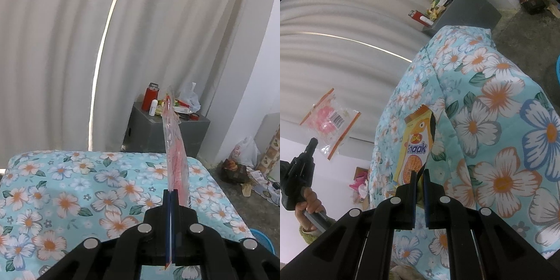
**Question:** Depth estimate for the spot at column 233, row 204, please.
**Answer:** Around 104.9 cm.

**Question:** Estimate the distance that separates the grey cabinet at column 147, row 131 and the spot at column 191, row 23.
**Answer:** Around 88.8 cm.

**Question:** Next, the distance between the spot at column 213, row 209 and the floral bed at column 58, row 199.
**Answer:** Around 38.0 cm.

